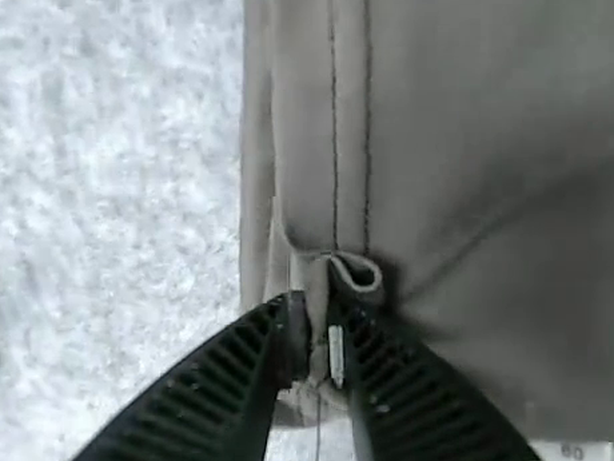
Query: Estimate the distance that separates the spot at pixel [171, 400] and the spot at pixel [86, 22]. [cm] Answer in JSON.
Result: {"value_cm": 7.2}
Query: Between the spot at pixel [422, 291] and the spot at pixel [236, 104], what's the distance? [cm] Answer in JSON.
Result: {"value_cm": 5.5}
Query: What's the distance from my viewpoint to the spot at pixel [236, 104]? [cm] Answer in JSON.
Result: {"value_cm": 12.3}
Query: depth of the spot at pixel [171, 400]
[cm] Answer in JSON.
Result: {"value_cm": 9.5}
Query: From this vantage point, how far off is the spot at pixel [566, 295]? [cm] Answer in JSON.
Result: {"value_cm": 12.5}
